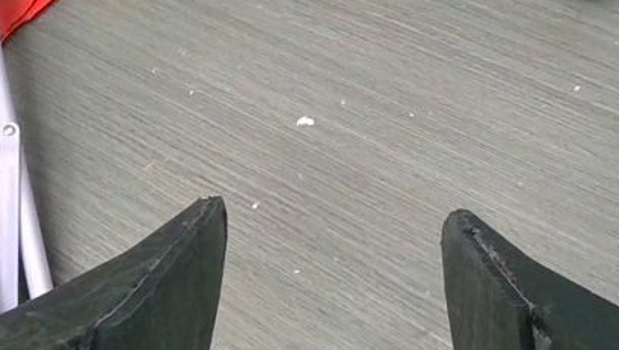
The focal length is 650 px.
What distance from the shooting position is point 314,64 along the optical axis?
0.433 metres

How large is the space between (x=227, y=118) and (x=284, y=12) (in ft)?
0.284

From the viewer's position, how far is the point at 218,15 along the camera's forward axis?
0.461 metres

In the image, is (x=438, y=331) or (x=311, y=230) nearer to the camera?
(x=438, y=331)

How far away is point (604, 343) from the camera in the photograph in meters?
0.070

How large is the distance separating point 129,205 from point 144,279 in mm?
338

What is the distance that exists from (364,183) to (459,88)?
8.6cm

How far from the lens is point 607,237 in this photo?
36.0 cm

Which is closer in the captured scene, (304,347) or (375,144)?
(304,347)

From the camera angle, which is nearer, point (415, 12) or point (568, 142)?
point (568, 142)

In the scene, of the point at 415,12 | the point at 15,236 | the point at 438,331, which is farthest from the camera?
the point at 415,12

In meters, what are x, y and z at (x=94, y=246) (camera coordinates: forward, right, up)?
(0.417, -0.134, -0.044)

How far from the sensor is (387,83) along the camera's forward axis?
0.419 metres

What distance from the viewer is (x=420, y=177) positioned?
393 mm

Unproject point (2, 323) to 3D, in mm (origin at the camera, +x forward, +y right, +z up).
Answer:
(82, -37, -18)

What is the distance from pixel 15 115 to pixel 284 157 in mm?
197

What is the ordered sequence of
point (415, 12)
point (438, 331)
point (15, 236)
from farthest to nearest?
point (415, 12) > point (15, 236) > point (438, 331)

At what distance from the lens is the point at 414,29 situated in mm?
428

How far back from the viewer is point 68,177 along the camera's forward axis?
1.436 feet

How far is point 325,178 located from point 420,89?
8.4cm

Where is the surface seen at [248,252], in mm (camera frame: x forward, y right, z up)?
(397, -36, -46)

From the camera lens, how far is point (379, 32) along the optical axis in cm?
43.3

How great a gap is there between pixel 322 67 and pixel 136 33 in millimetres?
140
